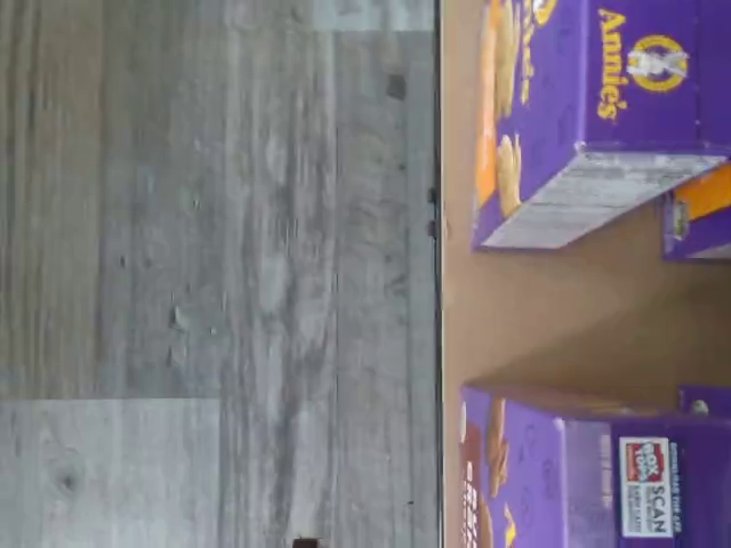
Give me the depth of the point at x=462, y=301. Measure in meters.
Roughly 0.387 m.
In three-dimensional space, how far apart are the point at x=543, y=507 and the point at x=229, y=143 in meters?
Roughly 0.342 m.
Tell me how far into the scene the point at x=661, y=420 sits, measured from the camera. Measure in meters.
Roughly 0.182 m.
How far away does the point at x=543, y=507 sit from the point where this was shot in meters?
Roughly 0.198 m.
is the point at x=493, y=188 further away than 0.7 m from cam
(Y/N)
N.
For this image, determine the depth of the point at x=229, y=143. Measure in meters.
Roughly 0.463 m.
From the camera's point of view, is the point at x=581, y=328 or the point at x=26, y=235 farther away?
The point at x=26, y=235.
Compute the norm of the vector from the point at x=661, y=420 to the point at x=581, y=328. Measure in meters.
Roughly 0.206 m.
